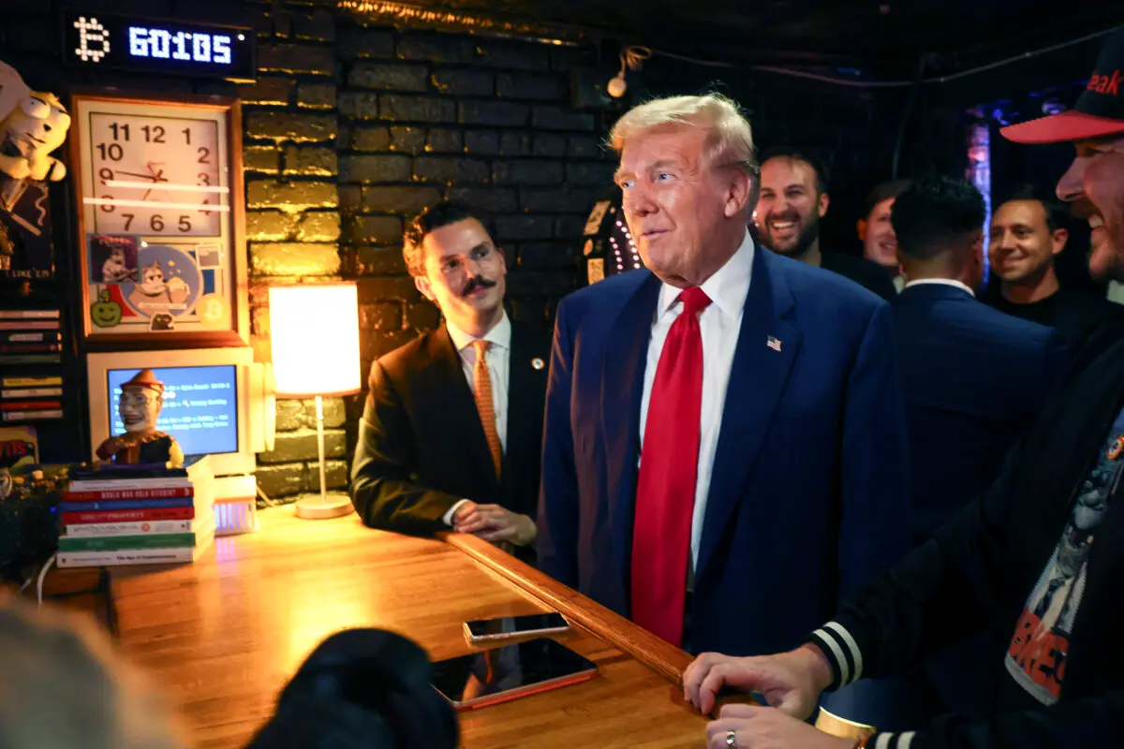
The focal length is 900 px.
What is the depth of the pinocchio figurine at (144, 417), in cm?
243.4
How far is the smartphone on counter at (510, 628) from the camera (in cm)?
158.3
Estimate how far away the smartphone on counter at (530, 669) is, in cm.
137.5
